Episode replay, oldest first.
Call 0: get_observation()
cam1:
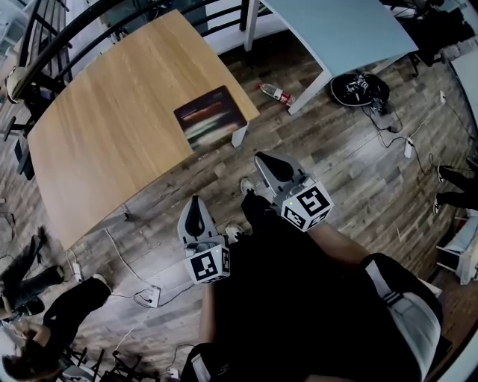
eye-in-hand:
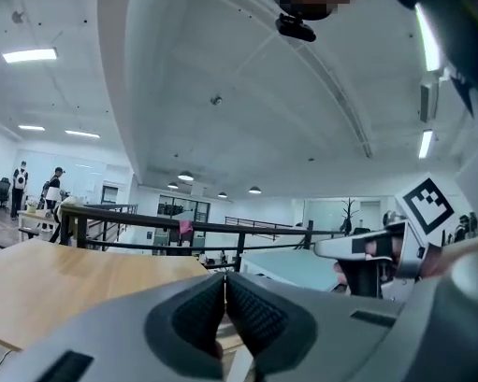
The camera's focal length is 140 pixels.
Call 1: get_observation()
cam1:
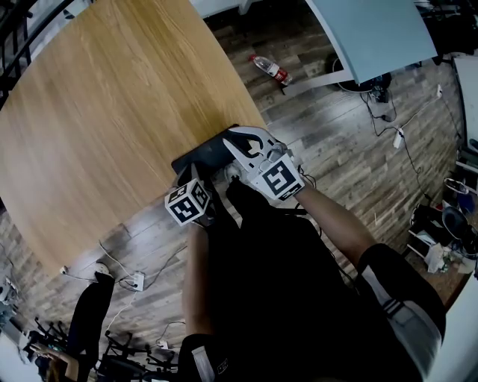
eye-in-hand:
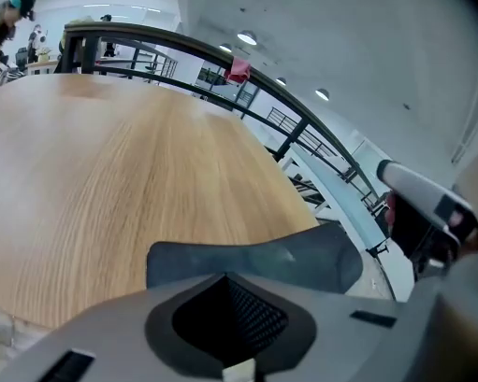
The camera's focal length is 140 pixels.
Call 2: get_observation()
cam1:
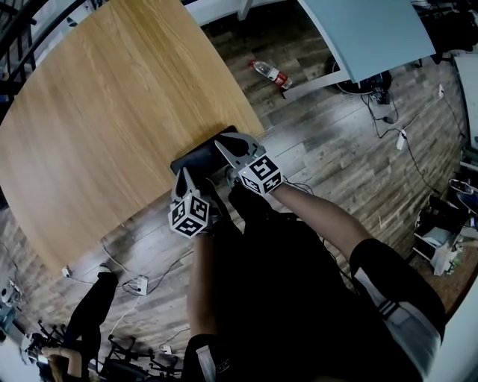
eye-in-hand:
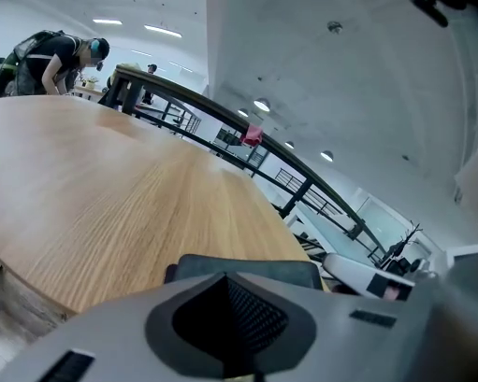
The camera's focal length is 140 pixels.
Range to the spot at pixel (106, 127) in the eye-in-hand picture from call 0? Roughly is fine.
296 centimetres
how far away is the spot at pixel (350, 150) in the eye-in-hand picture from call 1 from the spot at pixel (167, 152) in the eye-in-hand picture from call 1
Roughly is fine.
553 centimetres
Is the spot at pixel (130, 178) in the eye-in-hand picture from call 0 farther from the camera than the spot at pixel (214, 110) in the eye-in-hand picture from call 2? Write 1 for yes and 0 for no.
1
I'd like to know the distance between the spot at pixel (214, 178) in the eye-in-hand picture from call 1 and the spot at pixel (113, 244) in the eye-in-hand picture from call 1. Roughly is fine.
15 centimetres
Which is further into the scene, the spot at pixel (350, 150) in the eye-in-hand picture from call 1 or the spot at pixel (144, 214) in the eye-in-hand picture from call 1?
The spot at pixel (350, 150) in the eye-in-hand picture from call 1
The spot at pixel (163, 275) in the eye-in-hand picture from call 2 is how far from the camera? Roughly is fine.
10 centimetres
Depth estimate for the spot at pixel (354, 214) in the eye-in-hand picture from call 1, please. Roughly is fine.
68 centimetres
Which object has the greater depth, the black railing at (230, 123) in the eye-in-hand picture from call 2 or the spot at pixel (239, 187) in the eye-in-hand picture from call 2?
The black railing at (230, 123) in the eye-in-hand picture from call 2
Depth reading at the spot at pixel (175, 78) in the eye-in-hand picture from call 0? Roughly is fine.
207 centimetres
